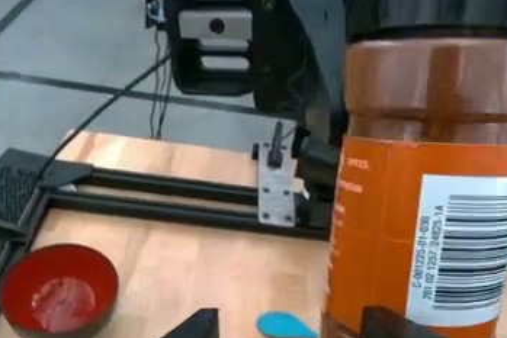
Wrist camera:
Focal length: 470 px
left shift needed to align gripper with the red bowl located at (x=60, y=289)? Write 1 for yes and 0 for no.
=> 1
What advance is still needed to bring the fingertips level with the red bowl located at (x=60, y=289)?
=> About 35.1 cm
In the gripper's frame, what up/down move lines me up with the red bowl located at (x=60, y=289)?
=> Down: 16.3 cm
